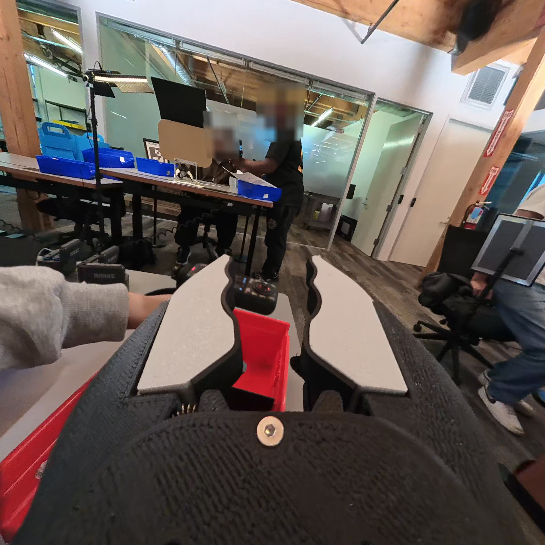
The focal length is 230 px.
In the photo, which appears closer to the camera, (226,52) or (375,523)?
(375,523)

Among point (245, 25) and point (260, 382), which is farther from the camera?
point (245, 25)

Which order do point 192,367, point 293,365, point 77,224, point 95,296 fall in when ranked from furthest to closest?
point 77,224
point 293,365
point 95,296
point 192,367

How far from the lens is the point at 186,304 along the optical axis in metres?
0.091

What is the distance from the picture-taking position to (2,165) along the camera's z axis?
1.533 metres

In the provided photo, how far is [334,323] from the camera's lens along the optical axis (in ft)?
0.270

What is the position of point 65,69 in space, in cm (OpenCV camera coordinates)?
(-305.1, -300.1, 337.8)

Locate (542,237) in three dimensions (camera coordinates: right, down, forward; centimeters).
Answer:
(128.7, -16.8, 108.9)

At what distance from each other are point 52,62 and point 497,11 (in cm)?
588.7

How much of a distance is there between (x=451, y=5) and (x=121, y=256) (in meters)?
4.883

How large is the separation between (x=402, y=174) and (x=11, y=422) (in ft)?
15.753

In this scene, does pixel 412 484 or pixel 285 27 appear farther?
pixel 285 27

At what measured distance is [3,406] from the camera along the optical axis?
298 millimetres

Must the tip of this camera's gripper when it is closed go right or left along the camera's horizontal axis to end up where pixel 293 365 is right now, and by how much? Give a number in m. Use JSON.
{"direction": "right", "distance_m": 0.040}

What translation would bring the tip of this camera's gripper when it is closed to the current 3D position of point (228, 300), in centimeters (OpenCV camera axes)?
(-1.8, 2.0, -4.6)

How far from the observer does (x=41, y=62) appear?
330.5 centimetres

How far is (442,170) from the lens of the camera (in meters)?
3.810

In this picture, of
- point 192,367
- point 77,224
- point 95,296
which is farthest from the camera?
point 77,224

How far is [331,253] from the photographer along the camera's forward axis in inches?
162.04

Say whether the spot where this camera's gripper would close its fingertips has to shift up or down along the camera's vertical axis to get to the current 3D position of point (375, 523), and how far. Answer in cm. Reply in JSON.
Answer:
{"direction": "down", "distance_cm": 5.0}

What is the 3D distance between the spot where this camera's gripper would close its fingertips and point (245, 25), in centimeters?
421.2

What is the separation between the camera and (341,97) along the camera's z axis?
3397 millimetres

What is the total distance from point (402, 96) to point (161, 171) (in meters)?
3.617

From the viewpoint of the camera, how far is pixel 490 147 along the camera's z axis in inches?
99.73

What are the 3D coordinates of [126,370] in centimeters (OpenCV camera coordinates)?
(-4.3, 2.8, 6.7)

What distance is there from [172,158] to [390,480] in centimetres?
185.6

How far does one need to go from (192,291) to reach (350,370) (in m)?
0.068
